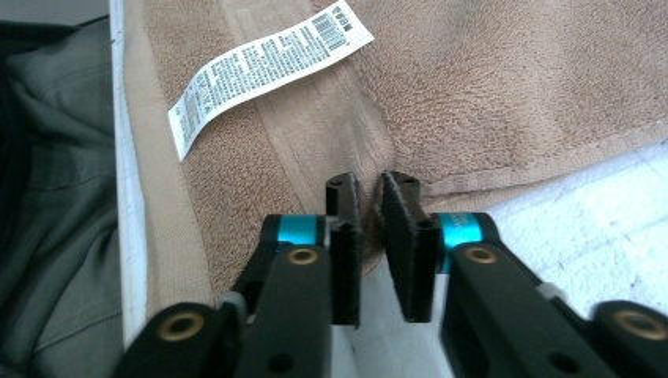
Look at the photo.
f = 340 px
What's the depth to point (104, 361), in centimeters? 18.7 centimeters from the camera.
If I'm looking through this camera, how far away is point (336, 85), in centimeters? Roughly 15.4 centimeters from the viewpoint.
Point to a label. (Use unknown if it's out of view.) (268, 60)
